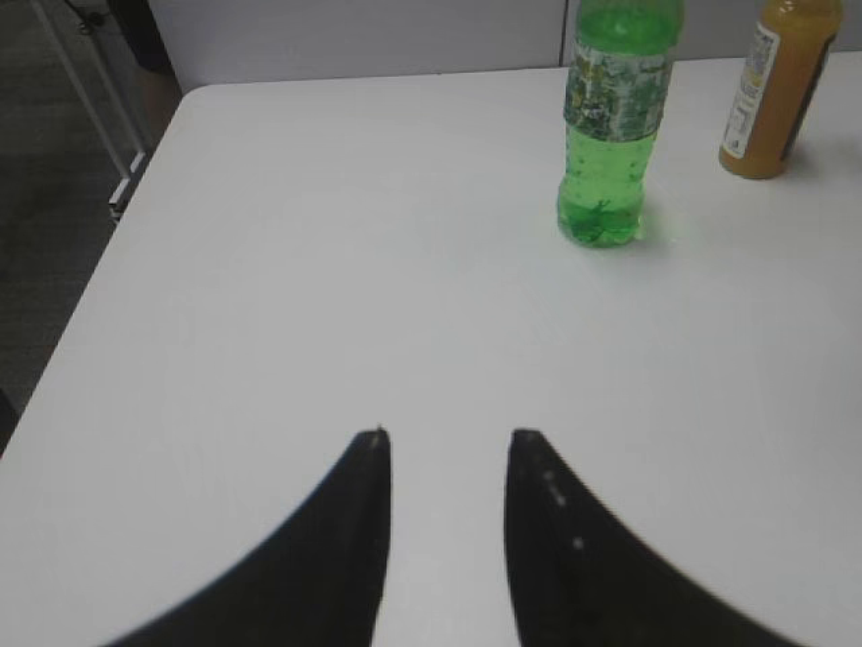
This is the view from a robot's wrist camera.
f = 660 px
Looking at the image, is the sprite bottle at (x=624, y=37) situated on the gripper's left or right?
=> right
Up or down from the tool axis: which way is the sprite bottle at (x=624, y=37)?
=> up
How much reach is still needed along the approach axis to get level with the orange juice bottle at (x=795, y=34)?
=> about 0.365 m
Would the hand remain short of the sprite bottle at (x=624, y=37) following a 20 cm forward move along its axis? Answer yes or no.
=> yes
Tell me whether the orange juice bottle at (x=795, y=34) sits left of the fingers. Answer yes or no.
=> no
